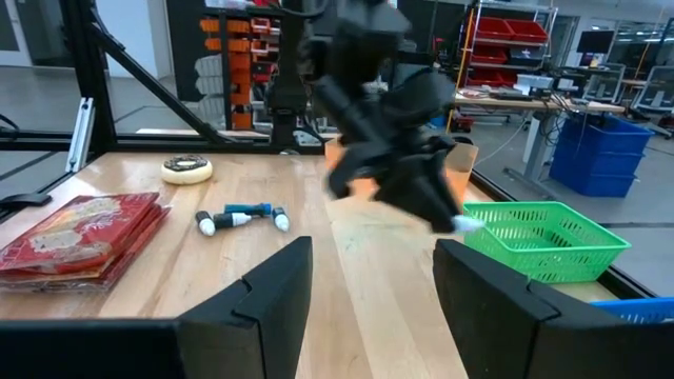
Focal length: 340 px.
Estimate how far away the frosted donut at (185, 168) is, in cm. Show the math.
Actual span ~ 8.2 cm
Opposite edges: (161, 171), (212, 167)
Apparent span = sqrt((212 - 161)**2 + (171 - 167)**2) = 51 px
Depth = focal length * actual span / apparent span = 340 * 8.2 / 51 = 54.7 cm
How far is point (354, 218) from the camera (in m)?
0.506
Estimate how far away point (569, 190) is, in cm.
298.7
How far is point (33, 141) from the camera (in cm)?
67.7
